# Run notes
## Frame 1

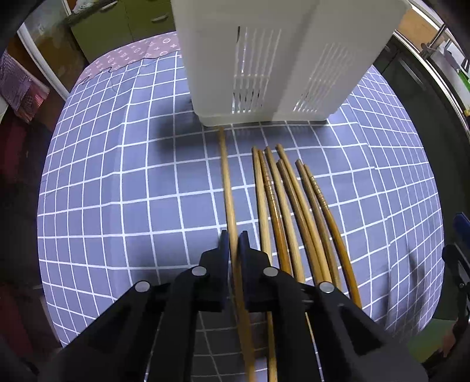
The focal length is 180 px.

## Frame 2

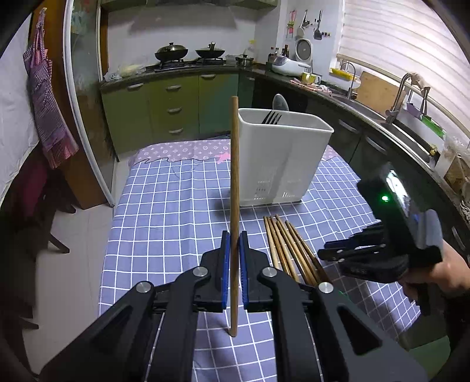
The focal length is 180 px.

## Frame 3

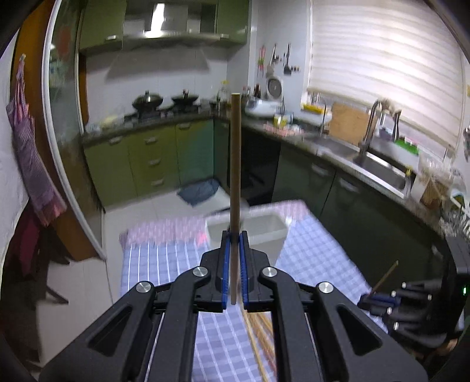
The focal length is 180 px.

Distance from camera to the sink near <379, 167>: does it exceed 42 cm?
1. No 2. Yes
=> 2
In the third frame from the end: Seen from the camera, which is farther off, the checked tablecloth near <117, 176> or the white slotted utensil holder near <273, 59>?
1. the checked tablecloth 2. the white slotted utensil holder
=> 1
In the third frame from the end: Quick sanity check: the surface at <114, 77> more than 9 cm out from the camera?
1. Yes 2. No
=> 1
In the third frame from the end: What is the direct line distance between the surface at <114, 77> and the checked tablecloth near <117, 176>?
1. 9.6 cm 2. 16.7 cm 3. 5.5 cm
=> 2
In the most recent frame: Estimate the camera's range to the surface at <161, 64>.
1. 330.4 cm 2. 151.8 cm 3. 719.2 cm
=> 2
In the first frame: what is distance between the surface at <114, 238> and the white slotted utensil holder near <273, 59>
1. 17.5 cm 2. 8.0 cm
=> 1
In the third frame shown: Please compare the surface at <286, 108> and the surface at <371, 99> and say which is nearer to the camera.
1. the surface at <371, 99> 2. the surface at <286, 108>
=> 1
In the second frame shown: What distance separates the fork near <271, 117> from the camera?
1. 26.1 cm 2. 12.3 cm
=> 1
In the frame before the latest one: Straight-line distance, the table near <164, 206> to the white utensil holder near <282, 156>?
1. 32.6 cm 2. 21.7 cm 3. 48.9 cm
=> 2
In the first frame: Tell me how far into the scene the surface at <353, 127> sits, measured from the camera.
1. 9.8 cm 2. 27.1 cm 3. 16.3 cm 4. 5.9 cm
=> 3
